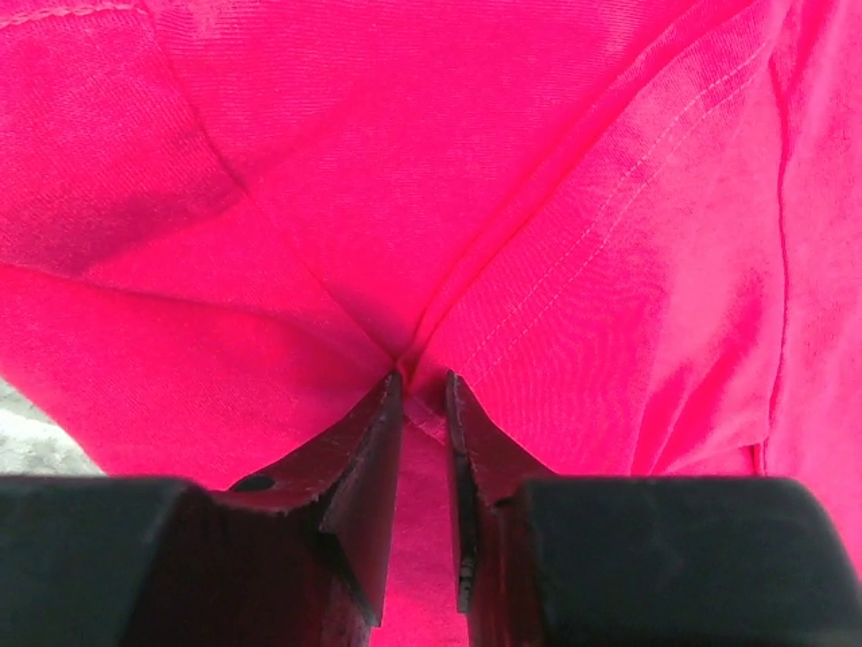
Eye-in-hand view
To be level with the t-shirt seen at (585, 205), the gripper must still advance 1.5 in.
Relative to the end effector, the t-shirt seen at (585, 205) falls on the right.
